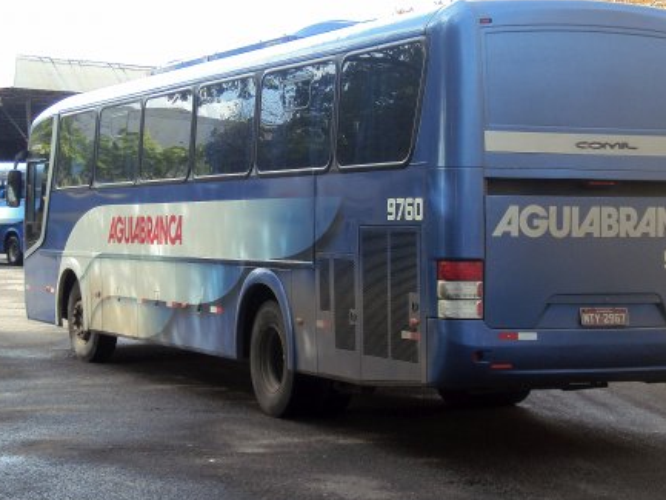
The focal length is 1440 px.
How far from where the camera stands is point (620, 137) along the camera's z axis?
30.8 ft

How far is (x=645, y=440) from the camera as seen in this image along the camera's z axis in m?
10.4

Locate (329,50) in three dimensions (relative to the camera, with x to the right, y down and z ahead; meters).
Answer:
(-0.02, -1.49, 10.72)

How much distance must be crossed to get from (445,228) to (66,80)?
40937 millimetres

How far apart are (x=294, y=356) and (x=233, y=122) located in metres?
2.42

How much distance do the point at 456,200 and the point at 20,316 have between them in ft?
47.9

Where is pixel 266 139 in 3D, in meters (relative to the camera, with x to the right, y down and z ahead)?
(-0.53, -0.89, 11.63)

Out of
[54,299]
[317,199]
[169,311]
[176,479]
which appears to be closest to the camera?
[176,479]

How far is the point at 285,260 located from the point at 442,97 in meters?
2.48

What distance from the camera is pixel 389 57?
9.85 metres

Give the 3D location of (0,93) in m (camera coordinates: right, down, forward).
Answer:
(-11.83, -5.59, 51.30)

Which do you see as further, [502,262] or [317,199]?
[317,199]

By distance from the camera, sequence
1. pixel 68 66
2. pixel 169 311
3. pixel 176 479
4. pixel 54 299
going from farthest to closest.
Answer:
pixel 68 66, pixel 54 299, pixel 169 311, pixel 176 479

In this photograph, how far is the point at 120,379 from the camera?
14.3 metres

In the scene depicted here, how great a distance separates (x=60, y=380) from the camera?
14.1 metres

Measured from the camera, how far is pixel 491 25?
9.24 meters

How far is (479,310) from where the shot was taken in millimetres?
8993

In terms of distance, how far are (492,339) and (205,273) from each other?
14.1 ft

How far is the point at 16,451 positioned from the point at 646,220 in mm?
4474

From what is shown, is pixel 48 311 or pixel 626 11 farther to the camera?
pixel 48 311

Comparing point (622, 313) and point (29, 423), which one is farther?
point (29, 423)

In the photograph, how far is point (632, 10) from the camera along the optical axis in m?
9.64

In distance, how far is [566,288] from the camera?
920cm
